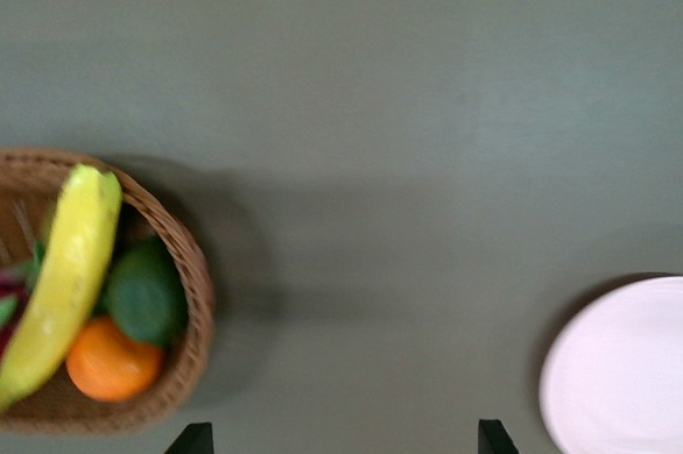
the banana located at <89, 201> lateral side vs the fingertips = left
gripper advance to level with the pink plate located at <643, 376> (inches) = 9
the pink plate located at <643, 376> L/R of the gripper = right
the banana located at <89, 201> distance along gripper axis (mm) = 157
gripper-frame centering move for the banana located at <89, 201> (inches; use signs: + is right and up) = [-7, 3]
